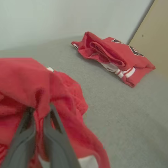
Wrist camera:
Operator: Measure how much further back the spot at pixel x=109, y=72 is relative to the spot at pixel x=153, y=161. (Unit: cm) Round it.
Robot: 16 centimeters
Operator: Measure how much further back the spot at pixel x=11, y=39 is relative to the spot at pixel x=98, y=82. (Unit: cm) Round it.
Robot: 15 centimeters
Operator: Work out how far the spot at pixel x=135, y=89 is from the camera's viewpoint. (Unit: cm) Round it.
Robot: 41 centimeters
Operator: In this picture, how far from the camera is the spot at pixel x=153, y=110 in cm? Round it.
Robot: 37 centimeters
Operator: I need to know if the spot at pixel x=158, y=104 is closer than 84 centimeters to the camera. (Y/N)
Robot: Y
Operator: Distance from the spot at pixel x=135, y=89 to the spot at pixel x=158, y=104 in cm? Round it.
Robot: 6 centimeters
